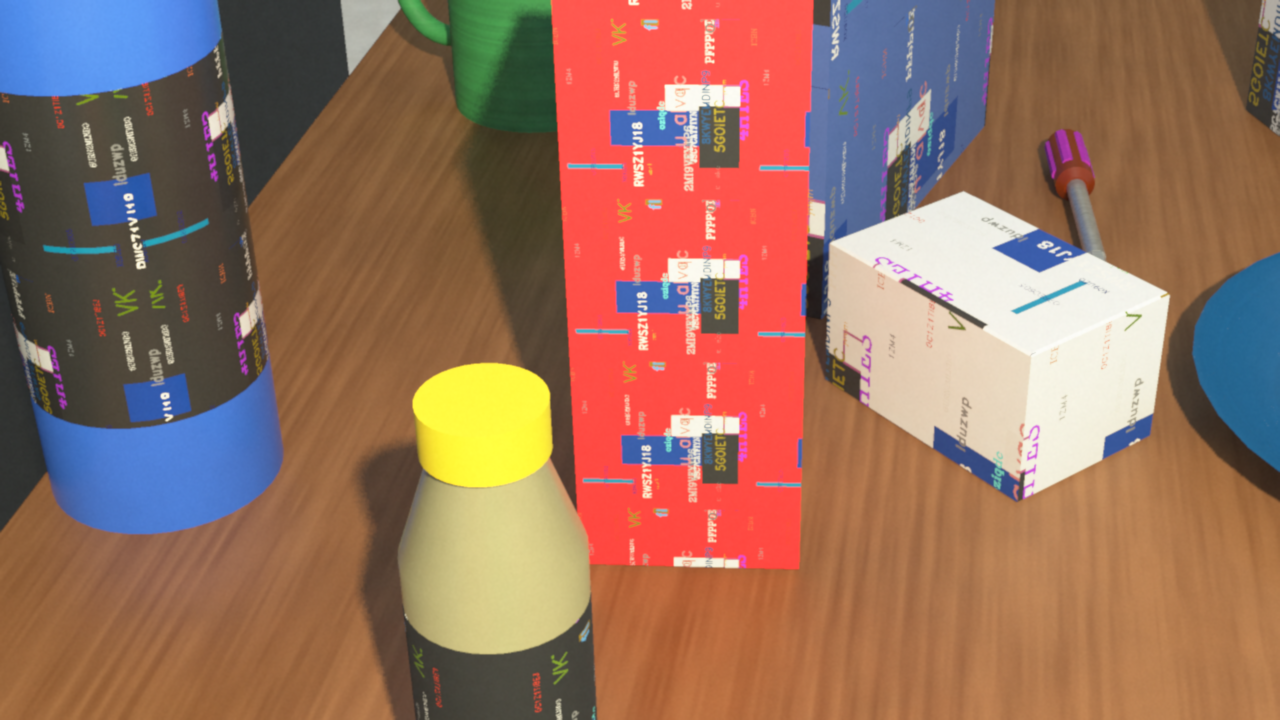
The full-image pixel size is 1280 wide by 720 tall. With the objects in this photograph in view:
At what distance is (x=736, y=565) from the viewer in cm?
57.7

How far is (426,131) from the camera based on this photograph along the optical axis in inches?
33.75

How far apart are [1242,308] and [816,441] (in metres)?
0.161

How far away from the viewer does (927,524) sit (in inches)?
23.44

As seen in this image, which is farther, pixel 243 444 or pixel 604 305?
pixel 243 444

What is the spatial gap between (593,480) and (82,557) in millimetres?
164

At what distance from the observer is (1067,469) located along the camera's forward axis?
2.009 feet

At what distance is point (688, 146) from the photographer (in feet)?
1.658

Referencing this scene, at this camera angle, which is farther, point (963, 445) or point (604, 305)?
point (963, 445)

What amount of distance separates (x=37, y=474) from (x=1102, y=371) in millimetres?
548

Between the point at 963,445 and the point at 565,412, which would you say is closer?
the point at 963,445

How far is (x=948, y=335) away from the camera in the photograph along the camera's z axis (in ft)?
1.982

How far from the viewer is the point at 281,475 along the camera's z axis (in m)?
0.627

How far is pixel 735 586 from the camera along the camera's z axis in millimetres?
571

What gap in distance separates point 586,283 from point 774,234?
55 millimetres

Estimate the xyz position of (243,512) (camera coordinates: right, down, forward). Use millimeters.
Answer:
(-127, 49, 610)

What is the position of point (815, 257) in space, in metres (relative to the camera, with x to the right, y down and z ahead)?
(0.064, -0.037, 0.692)
